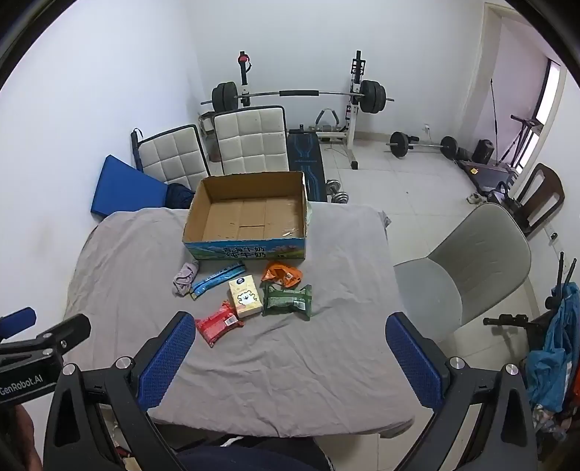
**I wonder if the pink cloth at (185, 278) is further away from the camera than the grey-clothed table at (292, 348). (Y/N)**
Y

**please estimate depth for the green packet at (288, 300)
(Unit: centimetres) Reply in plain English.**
The camera is separated from the green packet at (288, 300) by 52.4cm.

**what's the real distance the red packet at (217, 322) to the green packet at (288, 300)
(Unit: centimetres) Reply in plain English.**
The distance separating the red packet at (217, 322) and the green packet at (288, 300) is roughly 18.2cm.

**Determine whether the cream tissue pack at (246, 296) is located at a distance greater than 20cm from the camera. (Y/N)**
Y

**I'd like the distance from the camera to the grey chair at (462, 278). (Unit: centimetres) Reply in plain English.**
The z-distance from the camera to the grey chair at (462, 278) is 79.1cm.

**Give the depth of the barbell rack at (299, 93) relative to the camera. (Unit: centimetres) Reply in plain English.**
In this image, the depth of the barbell rack at (299, 93) is roughly 162.7cm.

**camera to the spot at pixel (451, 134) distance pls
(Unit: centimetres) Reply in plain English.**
In this image, the depth of the spot at pixel (451, 134) is roughly 209.3cm.

